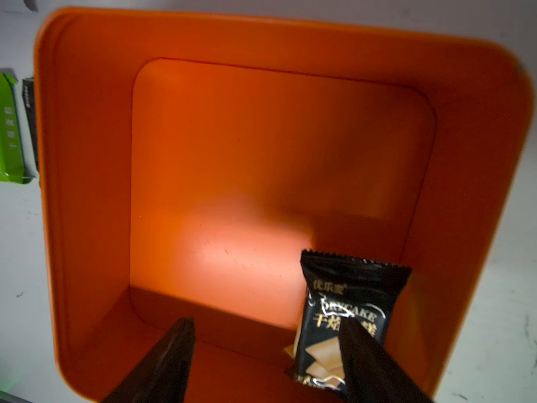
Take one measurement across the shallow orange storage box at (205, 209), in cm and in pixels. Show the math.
Actual span ≈ 19.1 cm
Endpoints: (43, 202), (497, 222)
Span in pixels = √((497 - 43)² + (222 - 202)²) = 454 px
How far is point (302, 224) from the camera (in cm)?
14.3
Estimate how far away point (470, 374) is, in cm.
14.4
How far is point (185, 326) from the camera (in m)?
0.086
